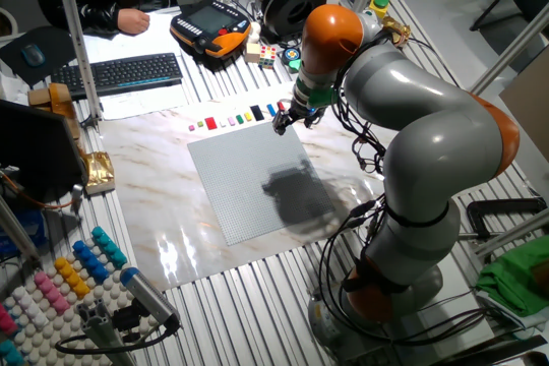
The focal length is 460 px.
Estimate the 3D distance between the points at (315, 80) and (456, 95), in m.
0.361
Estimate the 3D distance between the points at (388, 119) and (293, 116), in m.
0.430
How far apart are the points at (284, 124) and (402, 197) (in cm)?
56.7
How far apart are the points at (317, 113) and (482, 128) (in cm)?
62.8
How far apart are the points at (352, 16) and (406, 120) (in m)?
0.275
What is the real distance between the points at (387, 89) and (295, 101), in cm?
39.8
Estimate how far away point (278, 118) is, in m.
1.252
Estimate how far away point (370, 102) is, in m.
0.844
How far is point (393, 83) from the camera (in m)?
0.819
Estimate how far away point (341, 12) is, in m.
0.953
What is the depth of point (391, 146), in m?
0.747
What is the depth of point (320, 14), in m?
0.957
